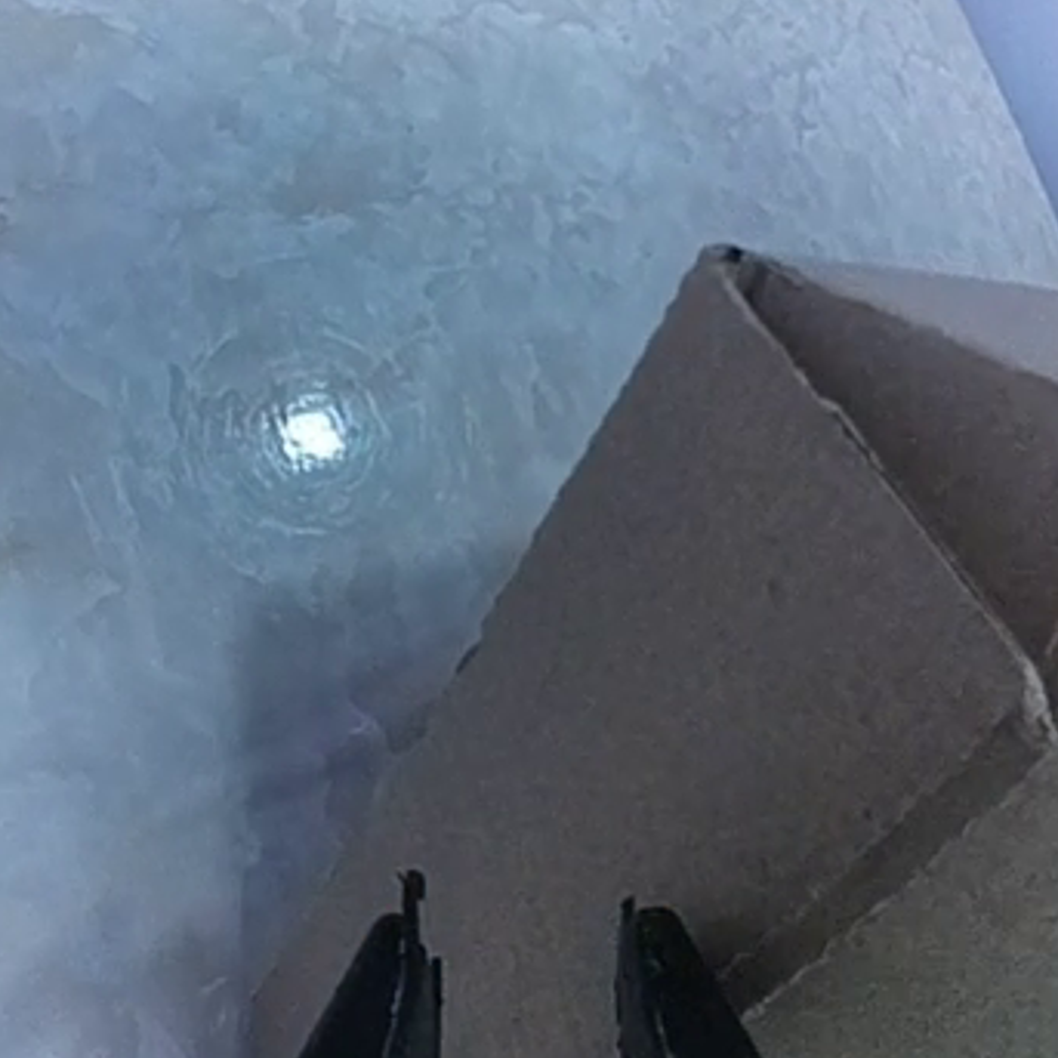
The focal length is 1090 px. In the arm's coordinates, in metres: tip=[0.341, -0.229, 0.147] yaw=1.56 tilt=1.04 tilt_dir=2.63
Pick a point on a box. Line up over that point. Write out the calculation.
Box: pixel (883, 525)
Going straight down, the gripper lands at: (88, 884)
Gap right in the image: about 0.014 m
Gap up in the image: about 0.036 m
Image right, in the arm's axes = (cos(yaw), sin(yaw)) = (cos(1.56), sin(1.56)) = (0.011, 1.000)
Image up, in the arm's axes = (-sin(yaw), cos(yaw)) = (-1.000, 0.011)
Move = gap right * image right + gap up * image up = 0.014 * (0.011, 1.000) + 0.036 * (-1.000, 0.011) = (-0.036, 0.014) m
Goal = tip + move = (0.341, -0.229) + (-0.036, 0.014) = (0.305, -0.215) m
Length of the move = sqrt((-0.036)^2 + 0.014^2) = 0.039 m
Lined up already (within 0.02 m)? 0.039 >= 0.02, so no
